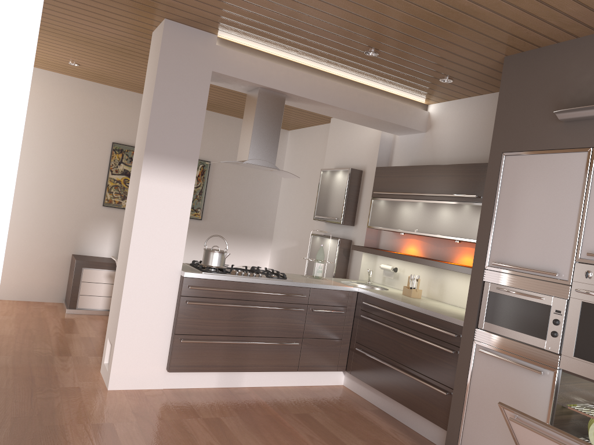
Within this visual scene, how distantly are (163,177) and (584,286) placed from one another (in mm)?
2790

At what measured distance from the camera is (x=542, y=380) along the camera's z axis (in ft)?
9.50

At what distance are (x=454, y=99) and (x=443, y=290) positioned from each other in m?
1.70

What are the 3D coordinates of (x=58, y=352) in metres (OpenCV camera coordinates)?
(-2.02, 1.10, 4.35)

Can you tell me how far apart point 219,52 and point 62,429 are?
2.76 metres

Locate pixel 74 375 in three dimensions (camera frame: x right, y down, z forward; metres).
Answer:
(-1.67, 1.16, 3.87)

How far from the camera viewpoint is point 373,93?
4.62 meters

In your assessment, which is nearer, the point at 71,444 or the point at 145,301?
the point at 71,444

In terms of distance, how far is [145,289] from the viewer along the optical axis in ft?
12.3

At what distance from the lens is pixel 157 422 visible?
3.28 m

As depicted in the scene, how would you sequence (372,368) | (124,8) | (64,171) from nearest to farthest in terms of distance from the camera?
(124,8)
(372,368)
(64,171)

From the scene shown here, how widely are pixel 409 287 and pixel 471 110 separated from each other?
1626mm

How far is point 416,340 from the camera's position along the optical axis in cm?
385

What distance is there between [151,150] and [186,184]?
14.0 inches

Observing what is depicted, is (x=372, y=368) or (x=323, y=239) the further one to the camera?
(x=323, y=239)

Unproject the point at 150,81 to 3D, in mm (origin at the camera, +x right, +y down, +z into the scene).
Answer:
(-1094, -1050, 3841)

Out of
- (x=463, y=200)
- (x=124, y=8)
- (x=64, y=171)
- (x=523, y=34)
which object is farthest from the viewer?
(x=64, y=171)

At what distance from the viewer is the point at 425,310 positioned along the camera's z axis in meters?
3.81

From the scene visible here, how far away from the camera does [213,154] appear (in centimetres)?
697

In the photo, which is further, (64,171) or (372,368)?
(64,171)

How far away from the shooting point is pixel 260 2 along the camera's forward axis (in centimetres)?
316

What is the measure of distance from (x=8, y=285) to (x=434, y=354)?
192 inches

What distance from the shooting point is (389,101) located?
4.67m
